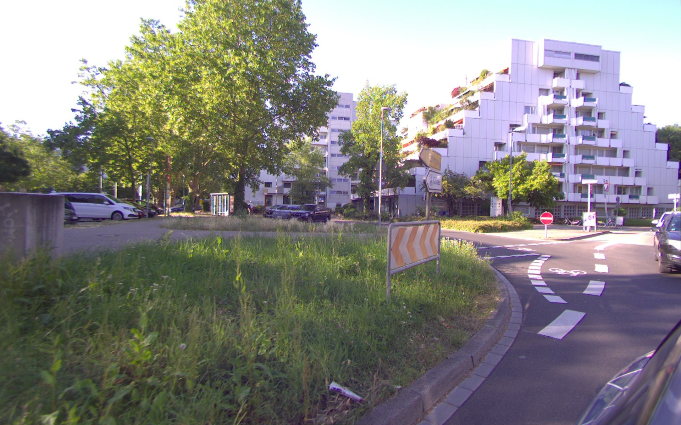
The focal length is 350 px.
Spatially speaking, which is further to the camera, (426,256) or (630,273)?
(630,273)

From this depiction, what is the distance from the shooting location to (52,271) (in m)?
4.10

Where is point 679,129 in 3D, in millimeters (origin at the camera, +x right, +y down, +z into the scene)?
(65184, -14377, 66888)

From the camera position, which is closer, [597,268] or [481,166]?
[597,268]

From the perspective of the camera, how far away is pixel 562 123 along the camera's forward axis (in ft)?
174

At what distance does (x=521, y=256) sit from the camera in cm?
1061

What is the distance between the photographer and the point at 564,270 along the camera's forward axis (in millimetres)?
8367

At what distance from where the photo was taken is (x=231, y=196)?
125ft

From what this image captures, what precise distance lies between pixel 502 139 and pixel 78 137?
50.9 metres

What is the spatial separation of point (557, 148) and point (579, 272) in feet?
182

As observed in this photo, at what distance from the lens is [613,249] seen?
1245cm

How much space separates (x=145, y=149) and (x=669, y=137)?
7559cm

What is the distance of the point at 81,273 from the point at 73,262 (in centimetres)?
54

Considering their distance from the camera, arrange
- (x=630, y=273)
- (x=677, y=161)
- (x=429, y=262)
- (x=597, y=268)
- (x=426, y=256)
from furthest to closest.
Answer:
(x=677, y=161), (x=597, y=268), (x=630, y=273), (x=429, y=262), (x=426, y=256)

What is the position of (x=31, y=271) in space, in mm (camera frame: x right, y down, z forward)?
(-3375, 670, 3907)

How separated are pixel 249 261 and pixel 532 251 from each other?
1029 centimetres

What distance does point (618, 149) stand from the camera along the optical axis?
180 ft

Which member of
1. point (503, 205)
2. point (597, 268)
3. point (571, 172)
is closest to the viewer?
point (597, 268)

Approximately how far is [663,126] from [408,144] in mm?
49101

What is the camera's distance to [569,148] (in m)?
52.4

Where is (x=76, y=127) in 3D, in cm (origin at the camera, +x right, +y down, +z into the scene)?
(-2062, -622, 2802)

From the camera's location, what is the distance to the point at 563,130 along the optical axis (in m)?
51.0

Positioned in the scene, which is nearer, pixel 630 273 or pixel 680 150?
pixel 630 273
